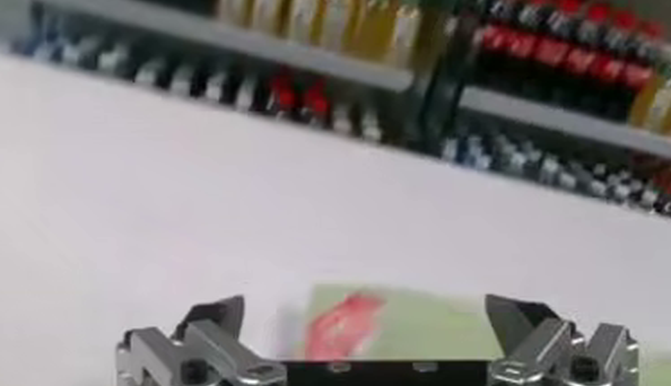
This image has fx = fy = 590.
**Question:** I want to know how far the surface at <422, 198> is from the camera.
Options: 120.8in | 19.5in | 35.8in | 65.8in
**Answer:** 19.5in

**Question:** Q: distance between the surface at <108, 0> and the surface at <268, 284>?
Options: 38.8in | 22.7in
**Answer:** 38.8in

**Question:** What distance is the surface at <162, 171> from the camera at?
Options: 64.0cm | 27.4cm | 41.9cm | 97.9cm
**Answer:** 41.9cm

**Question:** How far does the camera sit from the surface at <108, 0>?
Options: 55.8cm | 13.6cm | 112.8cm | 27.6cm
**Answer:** 112.8cm

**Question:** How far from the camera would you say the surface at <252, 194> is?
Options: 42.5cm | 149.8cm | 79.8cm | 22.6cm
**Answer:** 42.5cm

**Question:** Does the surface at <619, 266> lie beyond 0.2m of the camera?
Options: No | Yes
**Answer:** Yes

